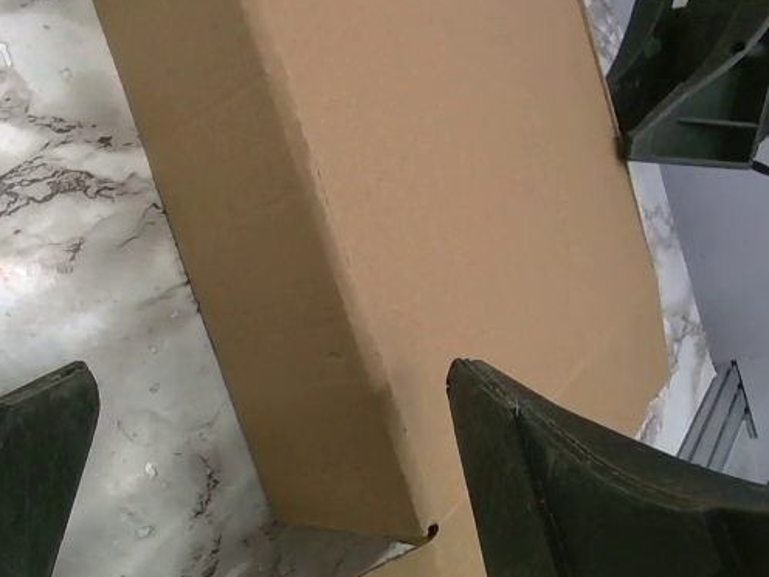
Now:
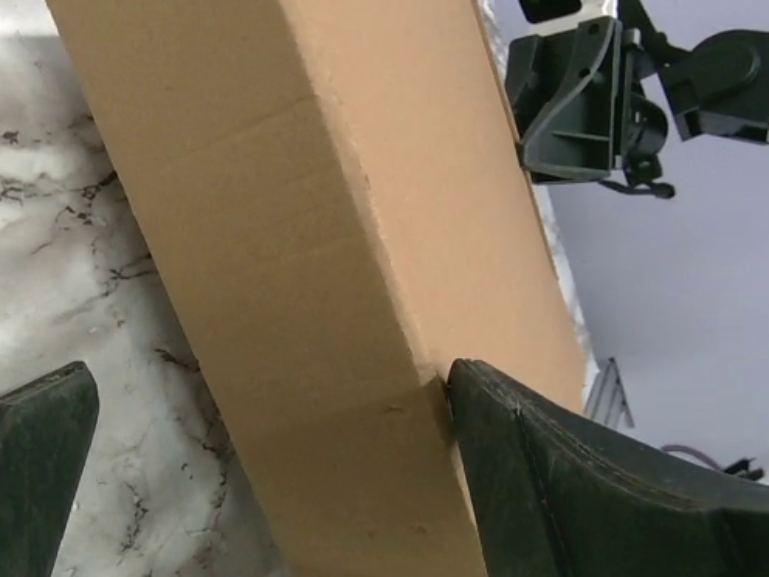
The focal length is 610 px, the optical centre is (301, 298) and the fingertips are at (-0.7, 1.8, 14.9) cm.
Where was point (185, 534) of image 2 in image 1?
[252, 507]
